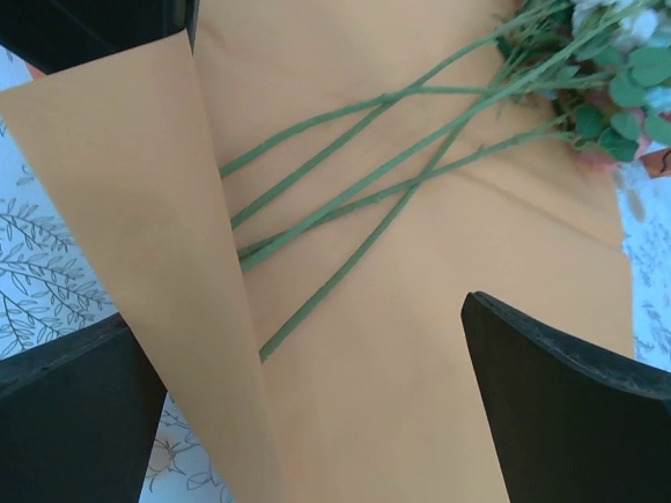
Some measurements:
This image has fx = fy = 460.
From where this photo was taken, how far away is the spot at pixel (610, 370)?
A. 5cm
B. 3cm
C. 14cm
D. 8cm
D
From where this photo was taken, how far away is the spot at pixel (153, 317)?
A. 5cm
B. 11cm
B
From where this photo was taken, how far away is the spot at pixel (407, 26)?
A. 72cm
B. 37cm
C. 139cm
B
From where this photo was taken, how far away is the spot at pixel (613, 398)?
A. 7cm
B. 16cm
A
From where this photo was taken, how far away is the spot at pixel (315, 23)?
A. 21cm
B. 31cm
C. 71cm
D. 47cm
B
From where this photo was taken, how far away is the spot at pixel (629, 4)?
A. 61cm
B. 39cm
B
